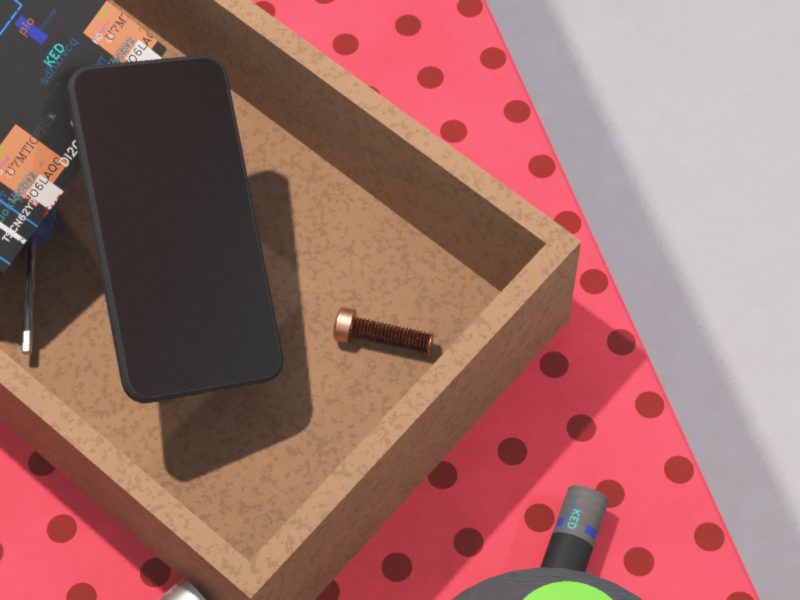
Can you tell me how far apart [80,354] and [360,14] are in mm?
221

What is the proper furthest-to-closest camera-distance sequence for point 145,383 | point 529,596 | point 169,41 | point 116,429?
point 169,41 > point 116,429 > point 145,383 > point 529,596

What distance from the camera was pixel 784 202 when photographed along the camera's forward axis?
164.7 centimetres

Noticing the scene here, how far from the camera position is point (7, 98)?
75.1 centimetres

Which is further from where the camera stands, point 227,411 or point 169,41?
point 169,41

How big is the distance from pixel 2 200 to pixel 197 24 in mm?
136

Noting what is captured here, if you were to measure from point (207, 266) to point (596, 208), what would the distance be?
0.930 meters

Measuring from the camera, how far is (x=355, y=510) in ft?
2.368

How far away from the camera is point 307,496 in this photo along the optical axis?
0.774 m

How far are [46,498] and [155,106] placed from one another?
17.5 cm

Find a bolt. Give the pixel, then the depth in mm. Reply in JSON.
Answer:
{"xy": [379, 332], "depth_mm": 796}

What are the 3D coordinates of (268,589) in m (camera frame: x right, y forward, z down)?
(-0.050, 0.692, 0.111)

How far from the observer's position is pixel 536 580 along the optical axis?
1.642ft

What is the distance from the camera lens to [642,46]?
172.5 cm

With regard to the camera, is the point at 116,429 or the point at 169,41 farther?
the point at 169,41

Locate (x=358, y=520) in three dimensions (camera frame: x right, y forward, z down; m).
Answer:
(-0.017, 0.735, 0.090)

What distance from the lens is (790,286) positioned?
5.278 ft

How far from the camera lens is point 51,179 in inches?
30.15
